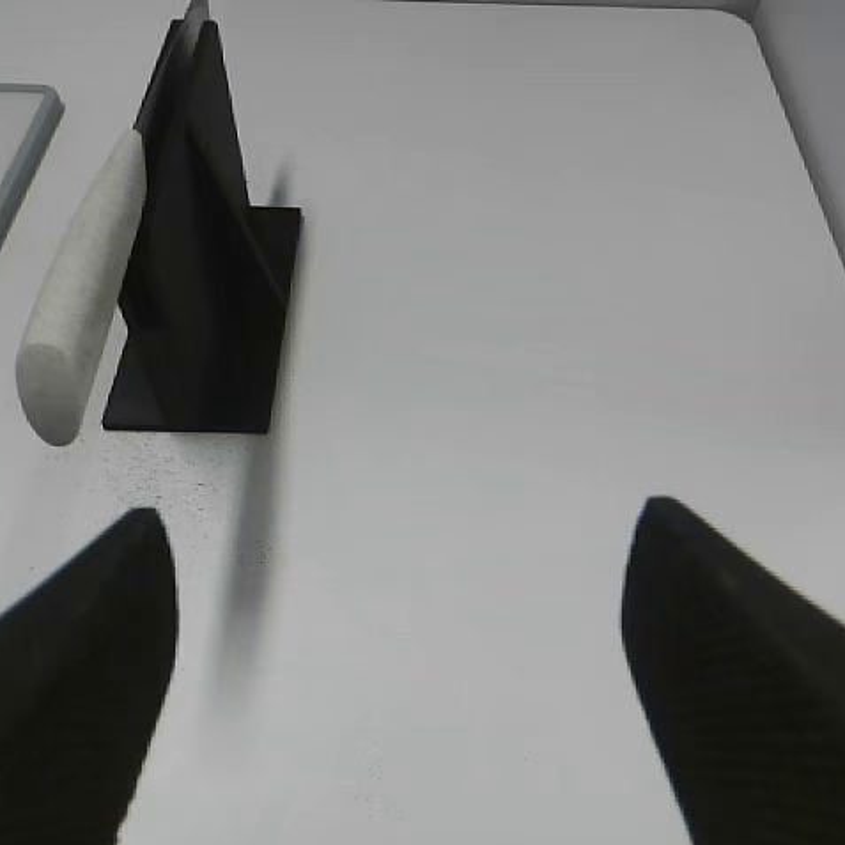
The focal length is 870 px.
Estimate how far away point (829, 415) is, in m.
0.43
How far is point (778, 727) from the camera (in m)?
0.08
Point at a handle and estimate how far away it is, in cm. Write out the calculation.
Location: (69, 319)
Edge pixels: (46, 273), (117, 294)
Size in pixels = √((117 − 46)² + (294 − 273)²) = 74 px
Actual size ≈ 2.3 cm
Distance from the camera = focal length × actual size ÷ size in pixels = 870 × 2.3 ÷ 74 = 27.0 cm
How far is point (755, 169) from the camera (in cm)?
53.5
